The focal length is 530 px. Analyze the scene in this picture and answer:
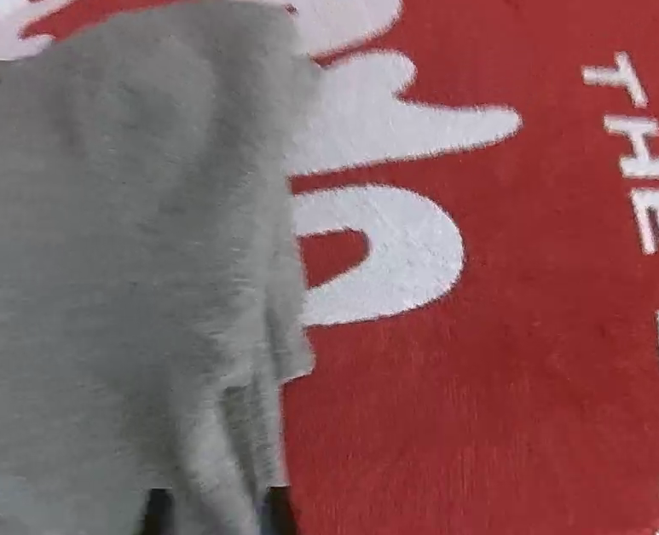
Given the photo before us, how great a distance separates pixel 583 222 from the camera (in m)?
0.204

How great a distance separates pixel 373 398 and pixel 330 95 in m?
0.130

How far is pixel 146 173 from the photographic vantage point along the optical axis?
7.21 inches

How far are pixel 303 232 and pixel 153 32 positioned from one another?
108 millimetres

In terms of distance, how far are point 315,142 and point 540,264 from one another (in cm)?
10.5

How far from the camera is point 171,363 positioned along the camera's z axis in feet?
0.554

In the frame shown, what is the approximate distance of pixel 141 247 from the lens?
178 mm

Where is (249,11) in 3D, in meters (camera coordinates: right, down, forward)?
(-0.027, -0.108, 0.201)

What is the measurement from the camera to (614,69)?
218 millimetres

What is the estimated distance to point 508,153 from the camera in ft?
0.697

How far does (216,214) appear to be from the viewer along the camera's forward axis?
6.90 inches

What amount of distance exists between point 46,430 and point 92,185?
9.9 centimetres

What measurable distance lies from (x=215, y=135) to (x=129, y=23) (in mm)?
85

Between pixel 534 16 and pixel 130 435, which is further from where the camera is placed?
pixel 534 16

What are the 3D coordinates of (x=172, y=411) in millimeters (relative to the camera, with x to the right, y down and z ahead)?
(-52, 48, 167)

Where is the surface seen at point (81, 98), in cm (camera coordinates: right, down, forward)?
(-10.0, -7.6, 19.9)

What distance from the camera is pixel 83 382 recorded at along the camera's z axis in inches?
6.95

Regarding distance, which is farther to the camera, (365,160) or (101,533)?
(365,160)

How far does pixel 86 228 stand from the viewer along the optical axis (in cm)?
18.4

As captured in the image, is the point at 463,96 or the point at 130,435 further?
the point at 463,96

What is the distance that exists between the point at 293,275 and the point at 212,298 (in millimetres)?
33
